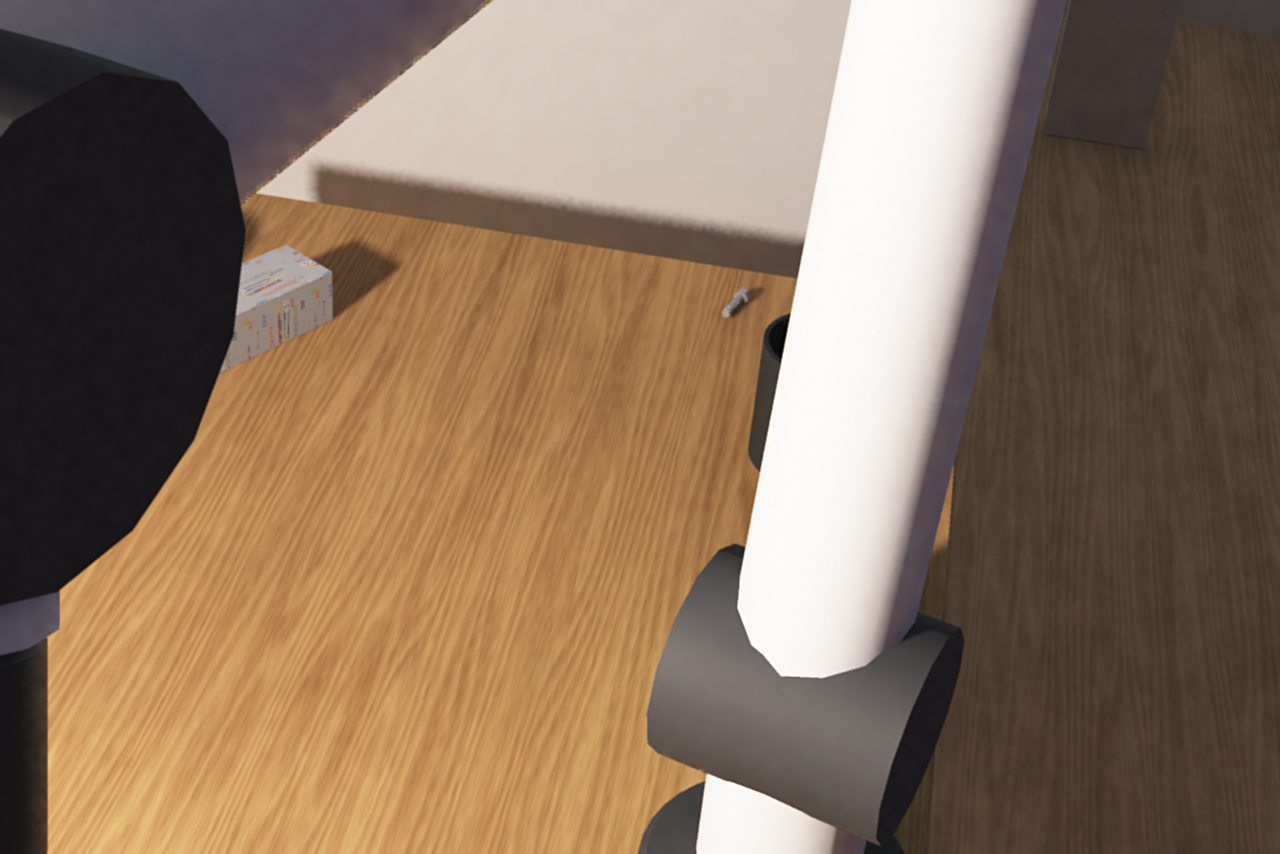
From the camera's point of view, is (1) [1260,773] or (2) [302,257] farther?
(1) [1260,773]

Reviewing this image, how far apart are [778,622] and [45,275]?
1.763 feet

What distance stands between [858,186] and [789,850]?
0.310m

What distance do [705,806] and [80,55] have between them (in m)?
0.638

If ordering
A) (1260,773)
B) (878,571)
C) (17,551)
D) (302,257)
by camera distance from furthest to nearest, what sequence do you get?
(1260,773), (302,257), (878,571), (17,551)

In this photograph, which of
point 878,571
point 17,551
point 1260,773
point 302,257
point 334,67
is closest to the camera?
point 17,551

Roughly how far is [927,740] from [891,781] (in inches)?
2.20

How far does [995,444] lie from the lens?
7.904 feet

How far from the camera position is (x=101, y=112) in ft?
1.147

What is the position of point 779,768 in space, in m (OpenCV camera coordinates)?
(0.058, 0.142, 0.865)

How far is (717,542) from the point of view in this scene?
122.0 centimetres

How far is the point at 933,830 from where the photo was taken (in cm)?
189.7

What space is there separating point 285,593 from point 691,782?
257 mm

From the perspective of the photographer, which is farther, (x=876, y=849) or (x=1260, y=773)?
(x=1260, y=773)

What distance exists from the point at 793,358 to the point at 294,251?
0.634 meters

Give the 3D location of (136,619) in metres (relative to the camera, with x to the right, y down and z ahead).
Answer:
(-0.272, 0.104, 1.123)

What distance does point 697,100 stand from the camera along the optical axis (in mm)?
1692

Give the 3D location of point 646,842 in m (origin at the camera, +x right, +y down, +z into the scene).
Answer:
(0.003, 0.195, 0.975)

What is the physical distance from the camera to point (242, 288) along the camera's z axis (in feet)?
4.365

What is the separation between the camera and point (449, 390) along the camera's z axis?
4.345 ft

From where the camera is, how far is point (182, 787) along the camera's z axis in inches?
40.37

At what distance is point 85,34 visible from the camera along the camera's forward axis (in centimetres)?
37.7
